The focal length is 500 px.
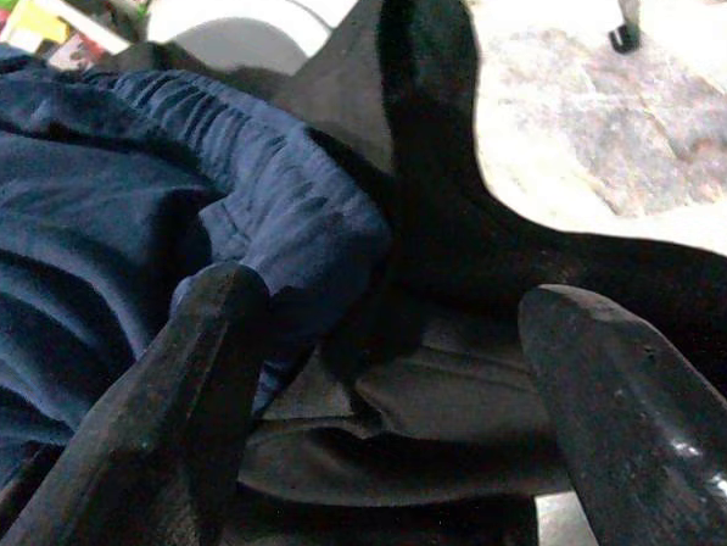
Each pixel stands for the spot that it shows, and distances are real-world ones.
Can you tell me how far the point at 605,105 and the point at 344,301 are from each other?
70.3cm

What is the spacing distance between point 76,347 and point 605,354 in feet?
0.362

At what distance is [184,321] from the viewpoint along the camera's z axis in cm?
7.4

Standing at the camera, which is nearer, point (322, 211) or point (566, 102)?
point (322, 211)

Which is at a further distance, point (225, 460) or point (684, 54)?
point (684, 54)

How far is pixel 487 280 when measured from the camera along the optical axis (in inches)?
4.79

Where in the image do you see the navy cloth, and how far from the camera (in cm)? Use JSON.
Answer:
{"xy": [118, 213], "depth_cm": 14.1}

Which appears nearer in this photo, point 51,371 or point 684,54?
point 51,371

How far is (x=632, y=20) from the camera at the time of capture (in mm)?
690

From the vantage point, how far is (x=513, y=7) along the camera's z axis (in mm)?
816

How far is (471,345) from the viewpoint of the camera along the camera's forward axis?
116 mm

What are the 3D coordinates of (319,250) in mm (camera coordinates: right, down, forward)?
(-9, -5, 107)

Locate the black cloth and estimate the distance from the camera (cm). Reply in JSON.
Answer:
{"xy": [460, 238], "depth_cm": 12.7}

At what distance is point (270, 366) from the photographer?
0.108m

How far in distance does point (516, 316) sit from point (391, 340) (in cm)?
3.0

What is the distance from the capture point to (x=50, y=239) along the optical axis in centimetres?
12.5

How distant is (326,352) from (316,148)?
2.06 inches

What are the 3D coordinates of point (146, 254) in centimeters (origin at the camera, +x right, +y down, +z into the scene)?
(-5.8, -0.5, 13.3)

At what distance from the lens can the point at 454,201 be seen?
0.441ft
